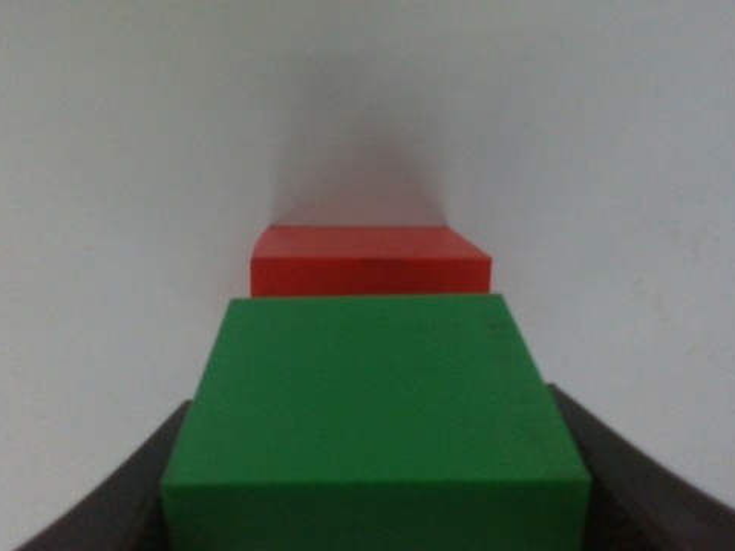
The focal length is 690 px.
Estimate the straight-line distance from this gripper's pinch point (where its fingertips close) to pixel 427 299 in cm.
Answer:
2.9

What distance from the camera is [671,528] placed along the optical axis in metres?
0.073

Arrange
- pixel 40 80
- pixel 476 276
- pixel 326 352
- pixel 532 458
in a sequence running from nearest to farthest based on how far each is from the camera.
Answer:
pixel 532 458, pixel 326 352, pixel 476 276, pixel 40 80

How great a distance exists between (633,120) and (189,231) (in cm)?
11.9

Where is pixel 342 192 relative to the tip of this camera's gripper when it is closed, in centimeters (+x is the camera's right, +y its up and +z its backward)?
(-0.7, 5.1, -6.4)

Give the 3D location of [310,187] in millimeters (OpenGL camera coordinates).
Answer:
(-15, 23, -182)

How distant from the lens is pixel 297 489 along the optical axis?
0.285ft

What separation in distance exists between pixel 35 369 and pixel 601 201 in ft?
0.525

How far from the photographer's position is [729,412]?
199 millimetres

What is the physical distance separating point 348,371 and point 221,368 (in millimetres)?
21

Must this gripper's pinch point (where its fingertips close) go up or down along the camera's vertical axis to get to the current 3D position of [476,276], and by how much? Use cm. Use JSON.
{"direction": "up", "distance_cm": 2.9}

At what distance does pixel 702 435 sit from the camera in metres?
0.200

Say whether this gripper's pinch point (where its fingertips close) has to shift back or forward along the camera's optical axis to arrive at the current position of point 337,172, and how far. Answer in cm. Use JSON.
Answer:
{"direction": "forward", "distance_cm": 6.3}

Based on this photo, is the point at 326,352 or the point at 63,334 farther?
the point at 63,334

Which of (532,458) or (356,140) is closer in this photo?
(532,458)

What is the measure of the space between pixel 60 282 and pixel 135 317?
22mm

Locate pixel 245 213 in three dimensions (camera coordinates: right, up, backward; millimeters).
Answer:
(-32, 16, -183)

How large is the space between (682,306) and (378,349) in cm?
11.5

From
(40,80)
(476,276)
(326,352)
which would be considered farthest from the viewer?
(40,80)

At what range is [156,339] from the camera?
18.9 centimetres

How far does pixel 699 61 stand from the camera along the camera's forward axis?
0.588 ft

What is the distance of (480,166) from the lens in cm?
18.3

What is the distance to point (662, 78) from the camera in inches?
7.08

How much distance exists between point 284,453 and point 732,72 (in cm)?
15.6

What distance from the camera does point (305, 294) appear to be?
144 millimetres

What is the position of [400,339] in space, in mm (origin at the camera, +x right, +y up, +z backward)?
(6, -11, -117)
